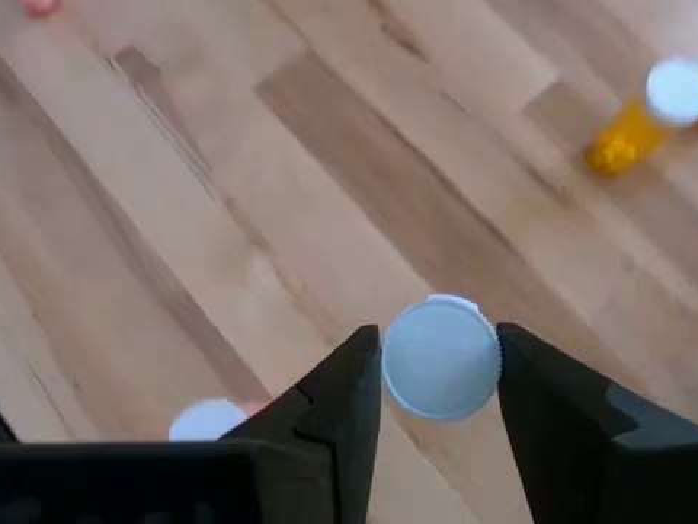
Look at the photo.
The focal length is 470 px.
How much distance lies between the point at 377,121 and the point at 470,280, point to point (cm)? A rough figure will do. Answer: 10cm
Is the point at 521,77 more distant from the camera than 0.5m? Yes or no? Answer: No
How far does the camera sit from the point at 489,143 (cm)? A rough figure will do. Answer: 24cm
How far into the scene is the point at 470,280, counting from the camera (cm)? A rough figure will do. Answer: 23cm
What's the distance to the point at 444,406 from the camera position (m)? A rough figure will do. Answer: 0.10m
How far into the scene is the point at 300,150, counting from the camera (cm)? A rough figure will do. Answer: 25cm
